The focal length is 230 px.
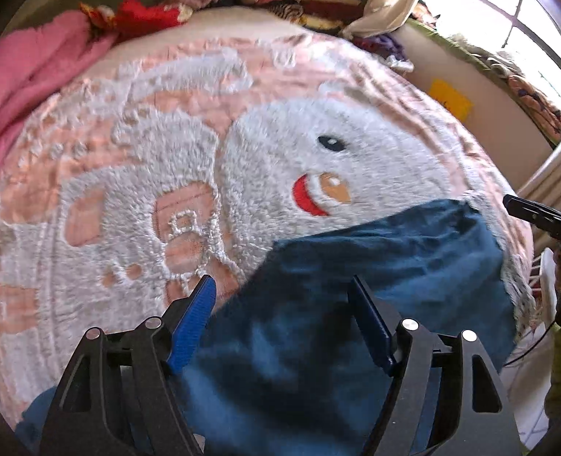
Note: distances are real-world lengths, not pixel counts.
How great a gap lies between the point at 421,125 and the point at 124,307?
39.6 centimetres

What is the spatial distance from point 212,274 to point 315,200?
0.094 m

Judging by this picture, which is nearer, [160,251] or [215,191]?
[160,251]

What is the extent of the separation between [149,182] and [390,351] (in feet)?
0.621

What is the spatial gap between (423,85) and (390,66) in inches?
14.40

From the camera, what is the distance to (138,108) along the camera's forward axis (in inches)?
7.73

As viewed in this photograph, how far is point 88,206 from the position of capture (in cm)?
13.7

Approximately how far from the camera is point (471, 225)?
15.9cm

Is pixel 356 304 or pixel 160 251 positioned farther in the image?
pixel 160 251

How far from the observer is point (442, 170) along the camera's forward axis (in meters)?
0.219

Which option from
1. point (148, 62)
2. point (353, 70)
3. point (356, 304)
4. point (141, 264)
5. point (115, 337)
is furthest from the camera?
point (353, 70)

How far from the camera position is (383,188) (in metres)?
0.187

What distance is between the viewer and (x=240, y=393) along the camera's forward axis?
9.3cm

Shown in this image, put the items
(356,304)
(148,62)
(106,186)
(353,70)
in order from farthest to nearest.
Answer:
(353,70)
(148,62)
(106,186)
(356,304)

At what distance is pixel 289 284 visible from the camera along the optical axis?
12.6cm

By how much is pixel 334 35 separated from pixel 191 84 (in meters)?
1.506

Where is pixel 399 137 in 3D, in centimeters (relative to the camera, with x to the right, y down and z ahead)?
(15.0, -11.3, 23.9)

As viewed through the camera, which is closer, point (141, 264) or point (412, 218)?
point (141, 264)

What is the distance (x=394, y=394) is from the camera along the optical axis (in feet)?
0.139

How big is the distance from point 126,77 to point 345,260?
424 millimetres

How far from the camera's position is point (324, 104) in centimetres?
25.4

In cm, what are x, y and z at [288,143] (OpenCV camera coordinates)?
(0.8, -8.0, 20.2)

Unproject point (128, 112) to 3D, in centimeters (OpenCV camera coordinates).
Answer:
(-17.6, -13.2, 19.1)
